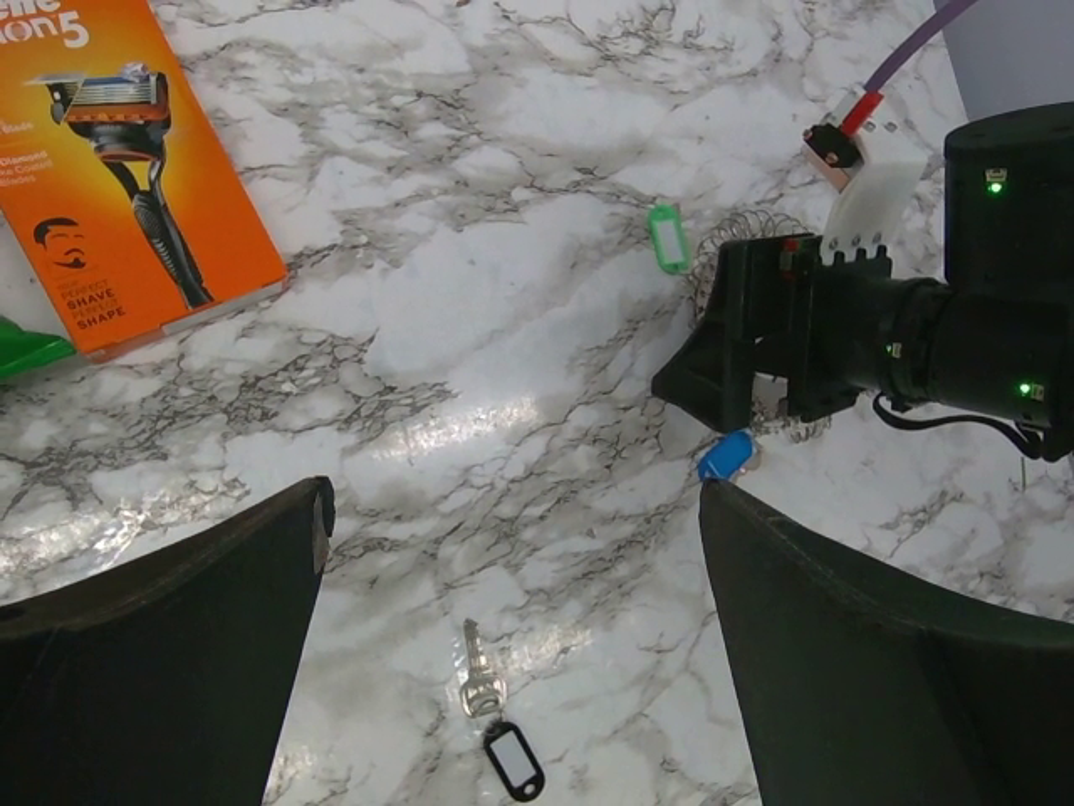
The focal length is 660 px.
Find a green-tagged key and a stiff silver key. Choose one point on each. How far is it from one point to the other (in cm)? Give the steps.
Green-tagged key: at (665, 222), depth ≈ 45.6 cm
Stiff silver key: at (482, 692), depth ≈ 36.4 cm
Gap across the image ≈ 31.1 cm
Depth gap = 45.6 - 36.4 = 9.2 cm
Total distance = √(gap across the image² + depth gap²) = √(31.1² + 9.2²) = 32.4 cm
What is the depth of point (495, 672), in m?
0.369
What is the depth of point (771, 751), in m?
0.106
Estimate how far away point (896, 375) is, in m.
0.308
